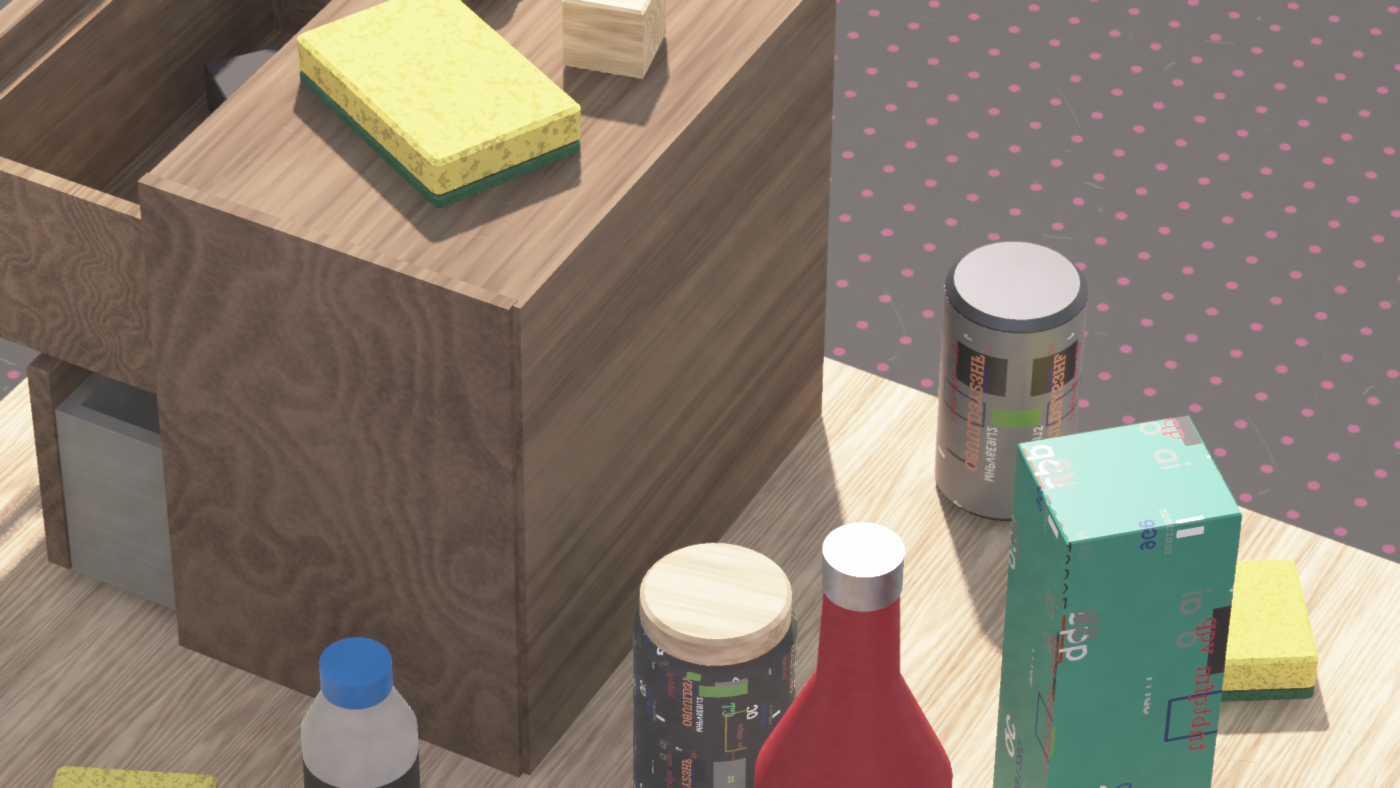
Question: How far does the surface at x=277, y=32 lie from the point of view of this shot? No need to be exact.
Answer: The camera is 2.2 m from the surface at x=277, y=32.

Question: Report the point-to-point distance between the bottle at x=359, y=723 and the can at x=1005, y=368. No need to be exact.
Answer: About 0.4 m.

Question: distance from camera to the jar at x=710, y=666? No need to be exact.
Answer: Its depth is about 1.8 m.

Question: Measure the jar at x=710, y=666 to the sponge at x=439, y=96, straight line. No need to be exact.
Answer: They're about 0.3 m apart.

